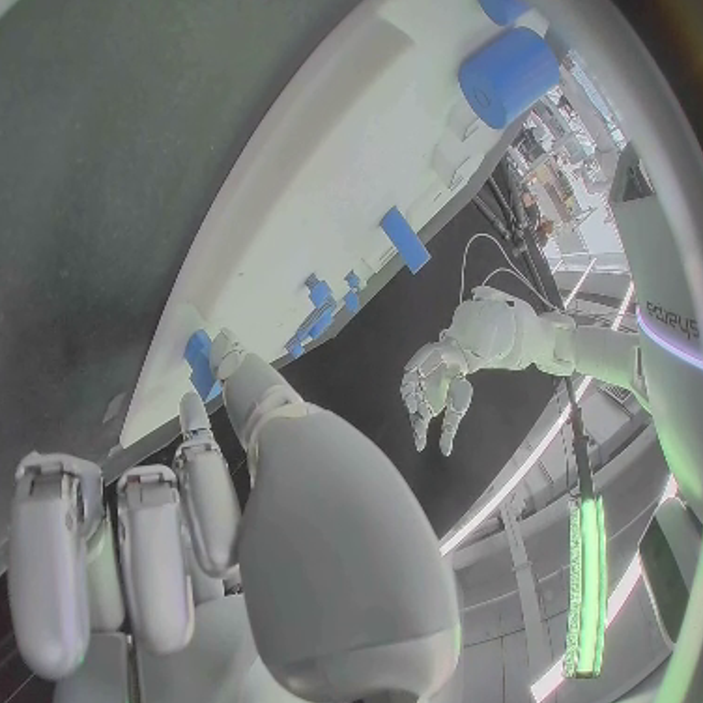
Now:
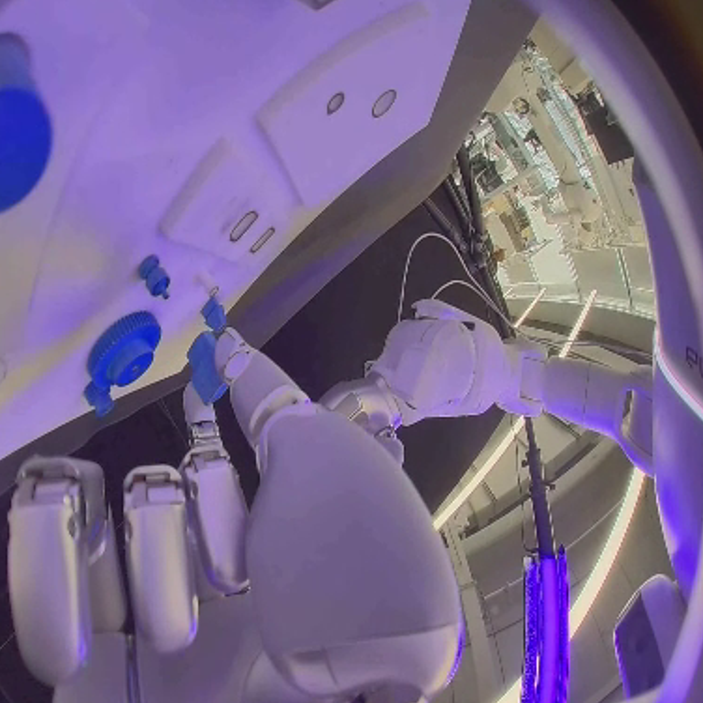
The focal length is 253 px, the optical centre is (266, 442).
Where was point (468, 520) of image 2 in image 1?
[525, 502]
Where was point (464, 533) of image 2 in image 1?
[521, 516]
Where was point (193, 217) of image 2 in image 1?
[374, 253]
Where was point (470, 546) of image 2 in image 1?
[526, 528]
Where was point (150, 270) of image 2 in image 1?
[349, 276]
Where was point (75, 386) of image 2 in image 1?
[283, 339]
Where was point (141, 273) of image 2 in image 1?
[344, 278]
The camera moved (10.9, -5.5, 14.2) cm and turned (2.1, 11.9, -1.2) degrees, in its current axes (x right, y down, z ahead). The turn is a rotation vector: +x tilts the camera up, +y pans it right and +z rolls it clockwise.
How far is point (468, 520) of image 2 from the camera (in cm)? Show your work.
Match in image 1: (525, 502)
Lens distortion: too large to triangulate
Depth ≈ 274.0 cm
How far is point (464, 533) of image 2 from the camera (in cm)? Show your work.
Match in image 1: (521, 516)
Lens distortion: too large to triangulate
Depth ≈ 268.0 cm
